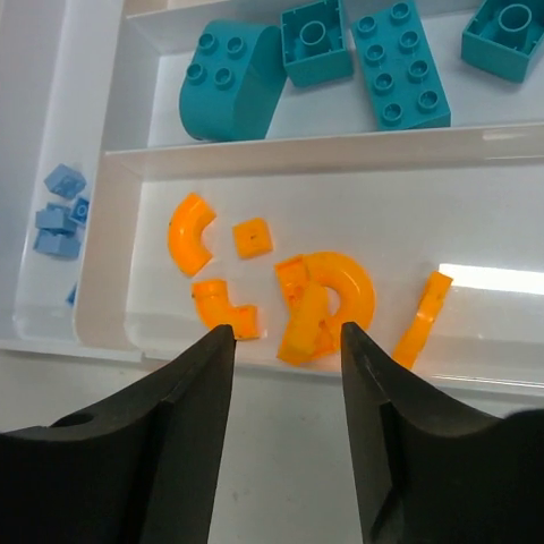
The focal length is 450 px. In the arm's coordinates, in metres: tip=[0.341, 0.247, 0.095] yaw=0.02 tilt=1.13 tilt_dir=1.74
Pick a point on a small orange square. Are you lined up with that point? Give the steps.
Small orange square: at (253, 240)
Spot straight below the gripper: (331, 345)
Gap right in the image: about -0.039 m
Gap up in the image: about 0.054 m
Image right, in the arm's axes = (cos(yaw), sin(yaw)) = (cos(0.02), sin(0.02)) = (1.000, 0.020)
Image up, in the arm's axes = (-sin(yaw), cos(yaw)) = (-0.020, 1.000)
Move = gap right * image right + gap up * image up = -0.039 * (1.000, 0.020) + 0.054 * (-0.020, 1.000) = (-0.040, 0.053) m
New position = tip + move = (0.341, 0.247) + (-0.040, 0.053) = (0.301, 0.300) m
Length of the move = sqrt((-0.040)^2 + 0.053^2) = 0.066 m
Lined up (within 0.02 m)? 0.066 >= 0.02, so no
